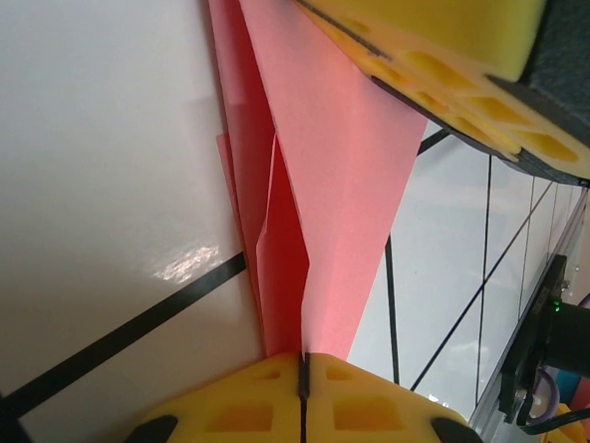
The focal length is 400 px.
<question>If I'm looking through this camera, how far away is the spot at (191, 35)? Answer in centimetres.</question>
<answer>About 6.3 centimetres.</answer>
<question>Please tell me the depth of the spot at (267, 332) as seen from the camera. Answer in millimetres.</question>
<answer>About 86 millimetres.</answer>
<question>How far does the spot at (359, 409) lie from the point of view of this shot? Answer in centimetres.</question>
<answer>About 7.0 centimetres.</answer>
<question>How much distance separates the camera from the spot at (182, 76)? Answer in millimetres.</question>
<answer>About 63 millimetres.</answer>
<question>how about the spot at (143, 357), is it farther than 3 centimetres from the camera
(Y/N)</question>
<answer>Y.</answer>
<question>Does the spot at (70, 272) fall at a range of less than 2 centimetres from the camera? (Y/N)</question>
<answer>N.</answer>
